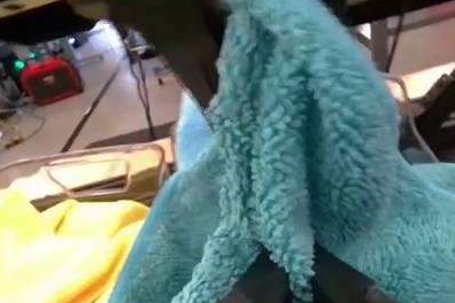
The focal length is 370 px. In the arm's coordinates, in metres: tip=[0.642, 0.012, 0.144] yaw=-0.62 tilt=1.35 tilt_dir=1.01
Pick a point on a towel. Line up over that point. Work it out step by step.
Towel: pixel (300, 180)
Spot straight below the gripper: (293, 262)
Gap right in the picture: about 0.007 m
Gap up in the picture: about -0.006 m, ignoring height (the point only appears above the landing spot because of the viewpoint)
Picture right, in the arm's axes = (cos(yaw), sin(yaw)) = (cos(-0.62), sin(-0.62)) = (0.814, -0.581)
Picture up, in the arm's axes = (-sin(yaw), cos(yaw)) = (0.581, 0.814)
Move = gap right * picture right + gap up * picture up = 0.007 * (0.814, -0.581) + (-0.006) * (0.581, 0.814) = (0.002, -0.009) m
Goal = tip + move = (0.642, 0.012) + (0.002, -0.009) = (0.644, 0.003) m
Length of the move = sqrt(0.002^2 + (-0.009)^2) = 0.009 m
Lined up to begin with (within 0.02 m)? 0.009 < 0.02, so yes
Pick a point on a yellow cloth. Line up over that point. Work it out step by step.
Yellow cloth: pixel (1, 276)
Spot straight below the gripper: (293, 262)
Gap right in the picture: about -0.147 m
Gap up in the picture: about 0.049 m, ignoring height (the point only appears below the landing spot because of the viewpoint)
Picture right, in the arm's axes = (cos(yaw), sin(yaw)) = (cos(-0.62), sin(-0.62)) = (0.814, -0.581)
Picture up, in the arm's axes = (-sin(yaw), cos(yaw)) = (0.581, 0.814)
Move = gap right * picture right + gap up * picture up = -0.147 * (0.814, -0.581) + 0.049 * (0.581, 0.814) = (-0.091, 0.125) m
Goal = tip + move = (0.642, 0.012) + (-0.091, 0.125) = (0.551, 0.137) m
Length of the move = sqrt((-0.091)^2 + 0.125^2) = 0.155 m
Lined up to begin with (within 0.02 m)? 0.155 >= 0.02, so no
